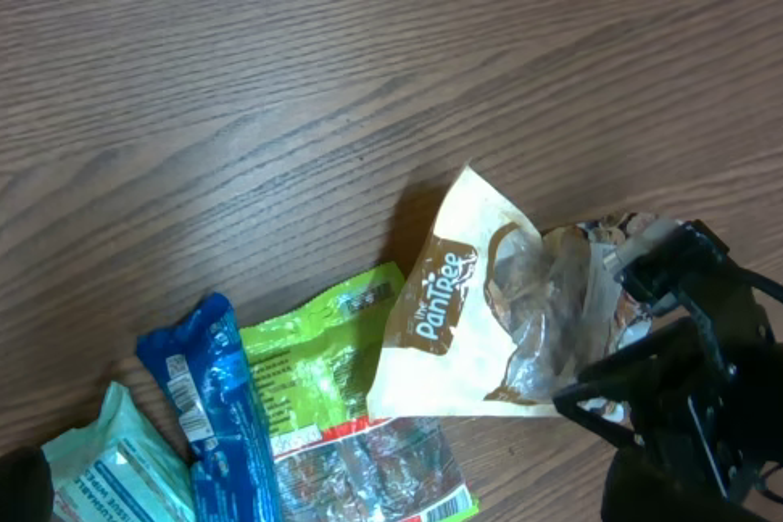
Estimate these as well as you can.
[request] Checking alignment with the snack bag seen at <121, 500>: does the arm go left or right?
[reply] Left
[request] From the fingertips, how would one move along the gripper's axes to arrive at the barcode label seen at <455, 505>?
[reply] Right by 89 mm, down by 203 mm and forward by 174 mm
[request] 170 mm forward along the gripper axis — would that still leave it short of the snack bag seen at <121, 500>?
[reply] No
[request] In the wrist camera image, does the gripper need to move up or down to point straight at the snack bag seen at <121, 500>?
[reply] Down
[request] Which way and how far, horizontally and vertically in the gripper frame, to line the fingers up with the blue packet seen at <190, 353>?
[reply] Left by 69 mm and down by 82 mm
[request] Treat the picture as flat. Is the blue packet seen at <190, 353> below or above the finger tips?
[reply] Above
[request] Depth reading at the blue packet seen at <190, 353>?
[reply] Around 281 mm
